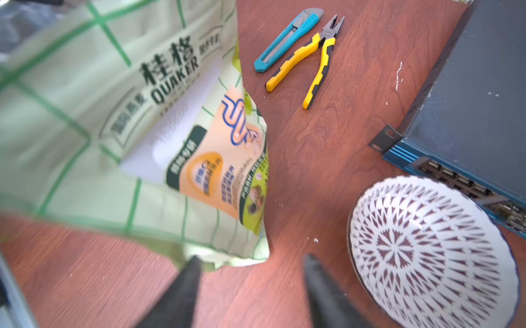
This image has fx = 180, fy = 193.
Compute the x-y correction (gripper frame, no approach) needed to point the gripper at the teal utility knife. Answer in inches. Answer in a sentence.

The end effector points straight at the teal utility knife after shifting 4.0 inches right and 6.3 inches up.

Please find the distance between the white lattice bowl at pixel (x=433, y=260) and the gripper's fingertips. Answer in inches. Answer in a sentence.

The distance separating the white lattice bowl from the fingertips is 7.6 inches.

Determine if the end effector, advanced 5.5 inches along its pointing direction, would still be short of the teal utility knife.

Yes.

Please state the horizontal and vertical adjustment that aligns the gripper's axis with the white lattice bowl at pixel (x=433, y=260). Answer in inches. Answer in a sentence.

The alignment correction needed for the white lattice bowl at pixel (x=433, y=260) in the end effector's frame is 6.7 inches right and 2.7 inches down.

